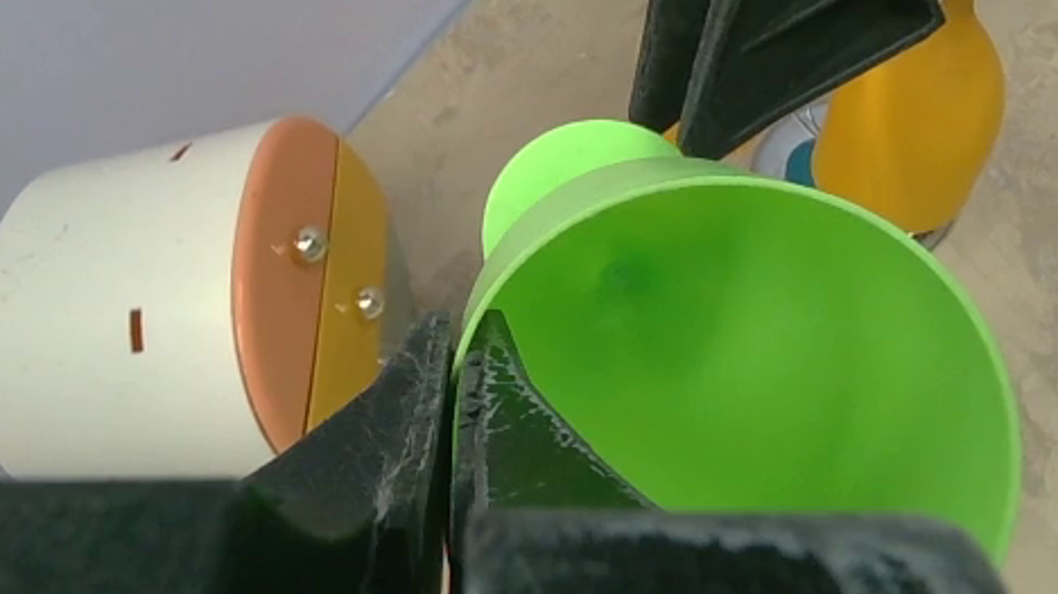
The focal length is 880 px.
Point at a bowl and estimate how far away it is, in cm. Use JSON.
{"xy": [751, 337], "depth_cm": 18.4}
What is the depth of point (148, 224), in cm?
47.2
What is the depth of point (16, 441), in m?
0.472
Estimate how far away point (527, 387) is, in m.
0.108
